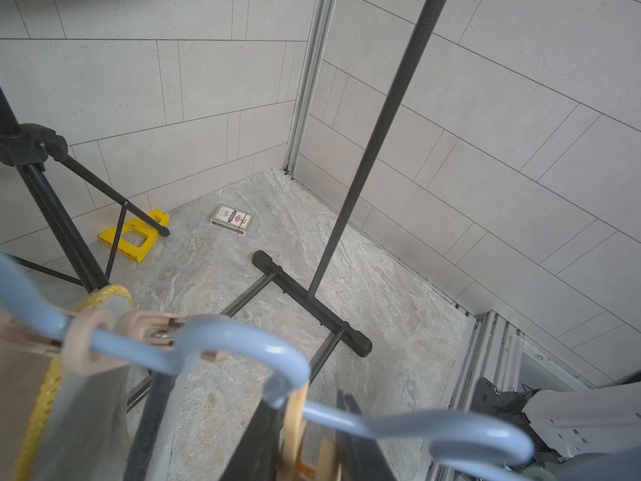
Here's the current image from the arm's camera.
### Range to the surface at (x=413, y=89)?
0.650 metres

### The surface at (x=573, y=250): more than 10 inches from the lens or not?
yes

